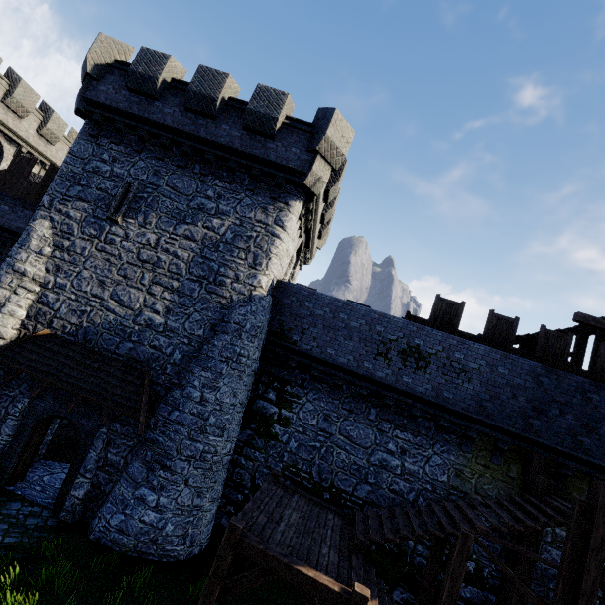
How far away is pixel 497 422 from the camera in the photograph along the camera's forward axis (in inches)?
442

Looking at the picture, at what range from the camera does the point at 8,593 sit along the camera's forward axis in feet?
23.2

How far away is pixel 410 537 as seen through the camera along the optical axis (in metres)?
8.42

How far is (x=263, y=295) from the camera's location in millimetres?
12239

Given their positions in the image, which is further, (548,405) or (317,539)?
(548,405)

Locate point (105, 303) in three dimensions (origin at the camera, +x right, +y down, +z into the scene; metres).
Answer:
(-7.44, 0.05, 11.85)

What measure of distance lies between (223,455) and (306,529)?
3732mm

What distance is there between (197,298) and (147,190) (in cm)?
494

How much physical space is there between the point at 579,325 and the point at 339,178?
1167 cm

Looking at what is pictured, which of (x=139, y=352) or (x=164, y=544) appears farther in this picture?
(x=139, y=352)

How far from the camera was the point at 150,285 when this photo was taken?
12.0 metres

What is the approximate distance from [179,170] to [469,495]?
1638cm

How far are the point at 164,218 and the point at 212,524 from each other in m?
11.5

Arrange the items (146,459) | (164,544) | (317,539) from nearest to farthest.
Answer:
(317,539), (164,544), (146,459)

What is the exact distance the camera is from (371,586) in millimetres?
7624

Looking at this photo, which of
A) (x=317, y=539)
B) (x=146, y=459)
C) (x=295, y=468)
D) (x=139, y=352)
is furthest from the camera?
(x=295, y=468)

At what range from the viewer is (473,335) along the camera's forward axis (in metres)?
12.9

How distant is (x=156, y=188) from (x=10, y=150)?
1576 centimetres

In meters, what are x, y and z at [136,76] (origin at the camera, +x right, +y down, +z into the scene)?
(-6.62, -8.98, 12.42)

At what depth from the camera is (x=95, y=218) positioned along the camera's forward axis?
12410 mm

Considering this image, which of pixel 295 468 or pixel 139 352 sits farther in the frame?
pixel 295 468

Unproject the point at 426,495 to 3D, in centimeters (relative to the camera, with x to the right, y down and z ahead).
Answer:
(444, 689, 1149)

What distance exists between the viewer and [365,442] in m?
12.2
